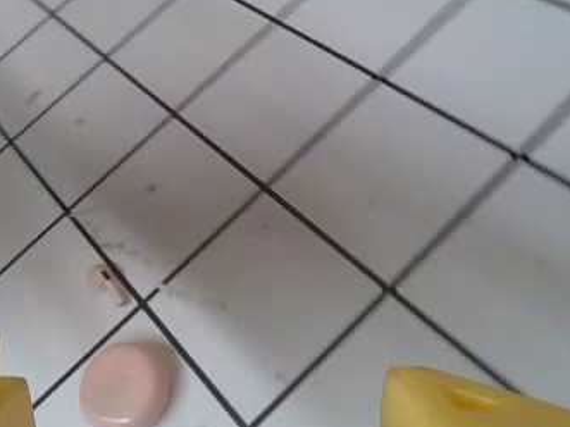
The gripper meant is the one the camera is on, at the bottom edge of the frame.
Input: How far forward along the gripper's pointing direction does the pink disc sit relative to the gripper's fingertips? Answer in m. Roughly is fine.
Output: 0.20 m
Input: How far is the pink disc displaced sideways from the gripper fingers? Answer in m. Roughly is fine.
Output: Left by 0.04 m
